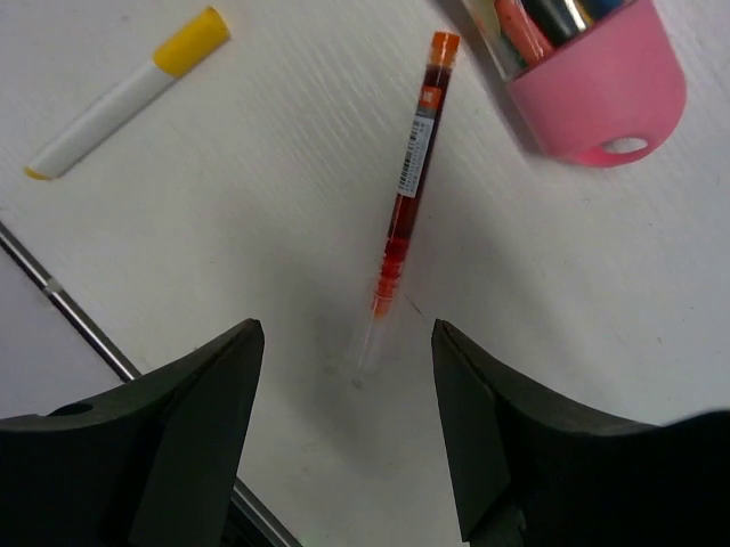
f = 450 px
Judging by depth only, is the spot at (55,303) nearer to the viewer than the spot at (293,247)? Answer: No.
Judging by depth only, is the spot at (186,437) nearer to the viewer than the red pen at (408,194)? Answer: Yes.
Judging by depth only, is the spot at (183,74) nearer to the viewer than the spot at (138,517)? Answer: No.
